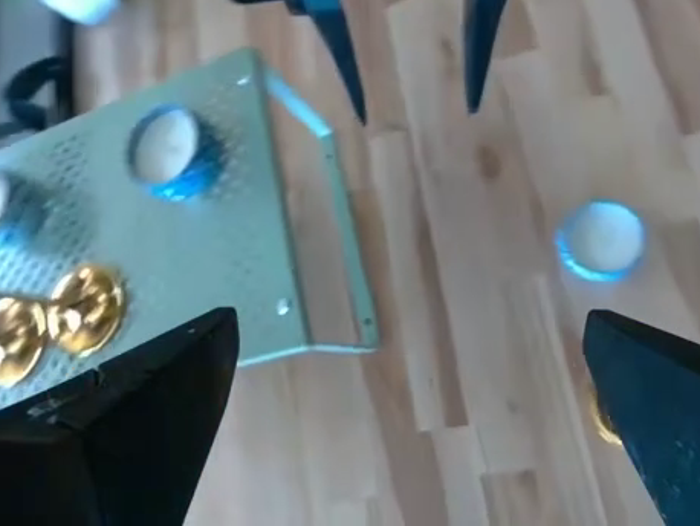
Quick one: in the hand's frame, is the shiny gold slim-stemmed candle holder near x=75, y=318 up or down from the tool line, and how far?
10.9 cm down
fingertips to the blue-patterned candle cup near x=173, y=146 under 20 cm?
no
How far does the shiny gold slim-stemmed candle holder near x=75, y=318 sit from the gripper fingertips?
33.2 cm
